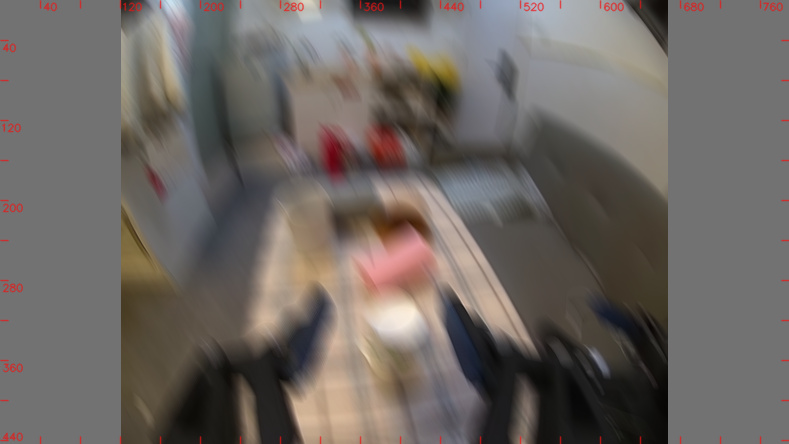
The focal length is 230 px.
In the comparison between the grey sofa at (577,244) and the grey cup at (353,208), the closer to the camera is the grey cup.
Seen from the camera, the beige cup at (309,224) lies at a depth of 0.30 m.
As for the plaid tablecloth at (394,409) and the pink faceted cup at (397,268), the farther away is the pink faceted cup.
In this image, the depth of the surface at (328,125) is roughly 1.73 m.
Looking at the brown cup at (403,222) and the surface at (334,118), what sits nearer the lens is the brown cup at (403,222).
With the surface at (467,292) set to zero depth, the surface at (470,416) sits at -0.15 m.
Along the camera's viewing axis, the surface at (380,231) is 0.39 m out.
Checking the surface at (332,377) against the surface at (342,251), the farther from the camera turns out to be the surface at (342,251).
